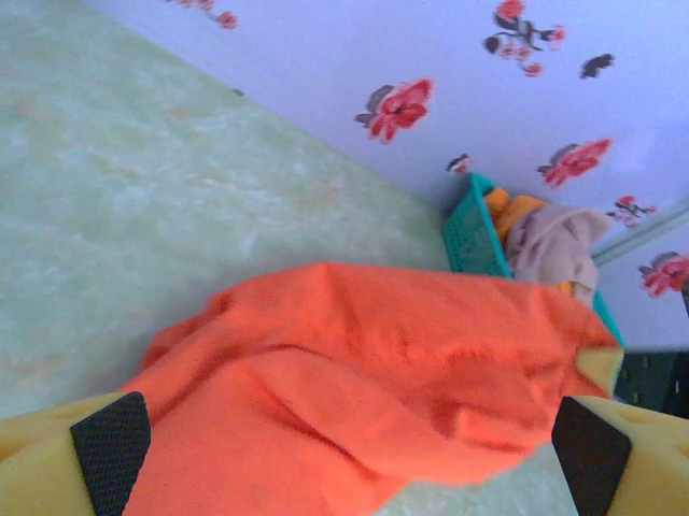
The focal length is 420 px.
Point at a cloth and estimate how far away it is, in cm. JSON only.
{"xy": [326, 386], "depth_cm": 31.2}
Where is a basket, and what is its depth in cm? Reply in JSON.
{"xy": [472, 242], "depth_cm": 65.9}
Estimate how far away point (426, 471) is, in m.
0.309
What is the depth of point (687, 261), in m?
0.795
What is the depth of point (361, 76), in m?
0.573
